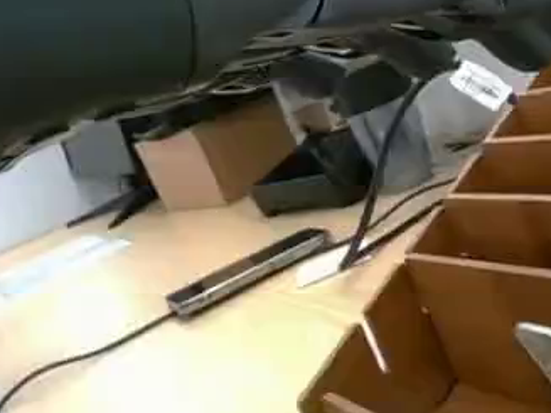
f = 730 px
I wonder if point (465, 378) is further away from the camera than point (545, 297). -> Yes
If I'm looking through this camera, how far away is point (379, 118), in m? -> Around 0.719 meters.
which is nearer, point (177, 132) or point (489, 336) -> point (489, 336)
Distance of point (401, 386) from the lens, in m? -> Close to 0.247 meters.
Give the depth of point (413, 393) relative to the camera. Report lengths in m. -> Its depth is about 0.250 meters.
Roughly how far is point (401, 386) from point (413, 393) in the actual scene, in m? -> I get 0.007 meters.
